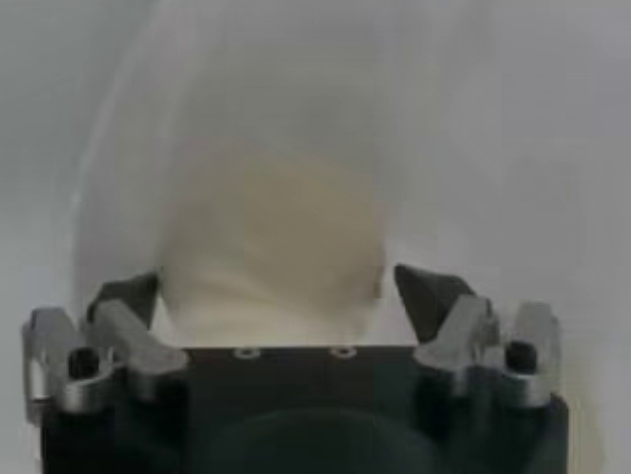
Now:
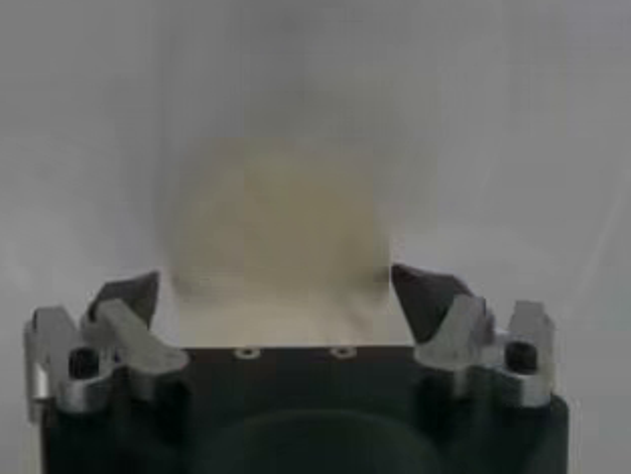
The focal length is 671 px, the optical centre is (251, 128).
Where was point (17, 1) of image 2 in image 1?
[319, 164]
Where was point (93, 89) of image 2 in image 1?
[363, 249]
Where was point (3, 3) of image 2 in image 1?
[307, 164]
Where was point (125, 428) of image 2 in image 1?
on the gripper
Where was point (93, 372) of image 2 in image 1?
on the gripper
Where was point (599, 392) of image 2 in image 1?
out of view
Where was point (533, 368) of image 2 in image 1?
on the gripper
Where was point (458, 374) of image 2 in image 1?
on the gripper
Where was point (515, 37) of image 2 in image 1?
out of view
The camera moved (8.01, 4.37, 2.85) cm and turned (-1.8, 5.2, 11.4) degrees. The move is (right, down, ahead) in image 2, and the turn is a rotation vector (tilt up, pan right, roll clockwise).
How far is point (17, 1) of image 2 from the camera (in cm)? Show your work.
Same point in image 1: (319, 164)
Lens distortion: small
With the camera's turn undone = (319, 164) rotated by (1.8, -5.2, -11.4) degrees = (262, 135)
Parallax in x = 262 - 17 = 245 px
Pixels from centre = 262 - 251 = 11 px
Depth = (focal length × move right - pixels from centre × move ahead) / parallax = (671 × 8.01 - 11 × 2.85) / 245 = (5374.71 - 31.35) / 245 = 5343.36 / 245 = 21.8 cm
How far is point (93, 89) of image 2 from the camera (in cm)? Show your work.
Same point in image 1: (363, 249)
Lens distortion: small
With the camera's turn undone = (363, 249) rotated by (1.8, -5.2, -11.4) degrees = (320, 208)
Parallax in x = 320 - 93 = 227 px
Pixels from centre = 320 - 251 = 69 px
Depth = (focal length × move right - pixels from centre × move ahead) / parallax = (671 × 8.01 - 69 × 2.85) / 227 = (5374.71 - 196.65) / 227 = 5178.06 / 227 = 22.8 cm
